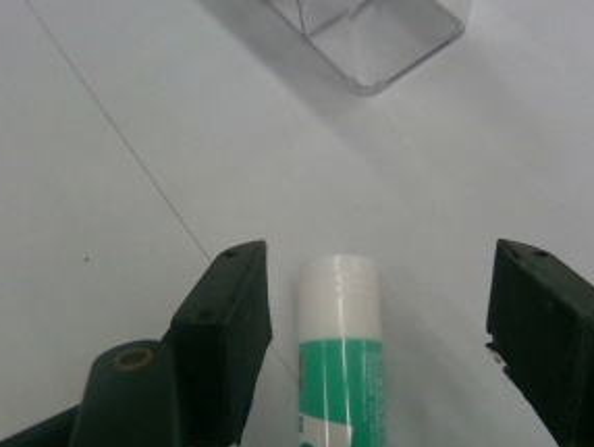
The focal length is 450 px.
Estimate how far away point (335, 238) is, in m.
0.165
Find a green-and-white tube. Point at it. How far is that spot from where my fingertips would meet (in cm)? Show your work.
Where the fingertips would meet: pixel (375, 283), depth ≈ 11.2 cm
Green-and-white tube: pixel (341, 421), depth ≈ 11.9 cm
Forward = object depth - fingertip depth = 11.9 - 11.2 = 0.7 cm
Right of the fingertips ≈ -0.8 cm
Down from the fingertips ≈ 3.7 cm
Total distance = √(forward² + right² + down²) = √(0.7² + (-0.8)² + 3.7²) = 3.8 cm
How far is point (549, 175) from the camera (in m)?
0.168
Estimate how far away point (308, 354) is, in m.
0.129
